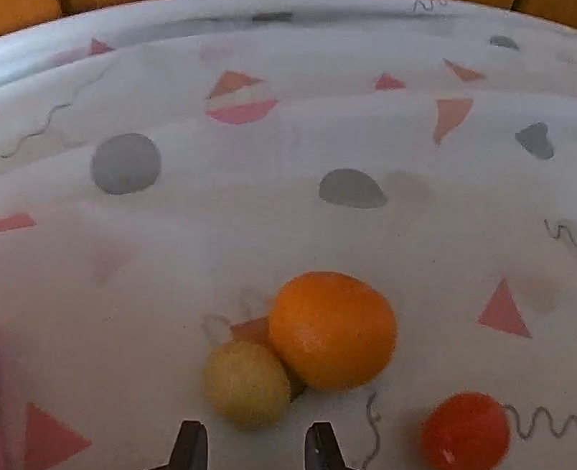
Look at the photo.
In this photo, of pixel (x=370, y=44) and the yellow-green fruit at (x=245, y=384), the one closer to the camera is the yellow-green fruit at (x=245, y=384).
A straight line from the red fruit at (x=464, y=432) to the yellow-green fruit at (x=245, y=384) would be 2.7 inches long.
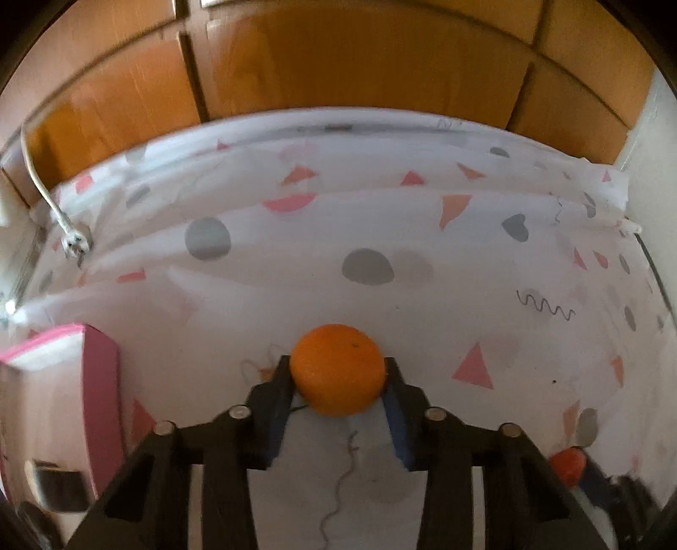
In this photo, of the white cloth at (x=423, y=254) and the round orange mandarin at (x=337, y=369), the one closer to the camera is the round orange mandarin.
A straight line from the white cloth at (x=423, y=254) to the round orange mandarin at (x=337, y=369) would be 3.9 inches long.
